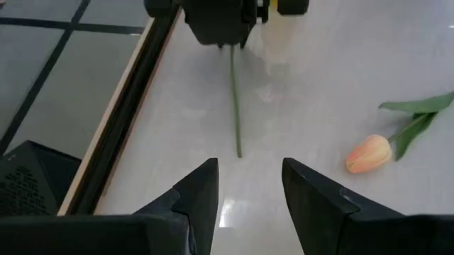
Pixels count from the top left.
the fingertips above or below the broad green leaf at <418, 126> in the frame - below
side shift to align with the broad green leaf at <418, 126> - 20.6 cm to the right
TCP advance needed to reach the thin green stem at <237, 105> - 19.4 cm
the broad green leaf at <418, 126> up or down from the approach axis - down
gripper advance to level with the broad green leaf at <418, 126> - 14.9 cm
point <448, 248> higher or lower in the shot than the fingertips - lower
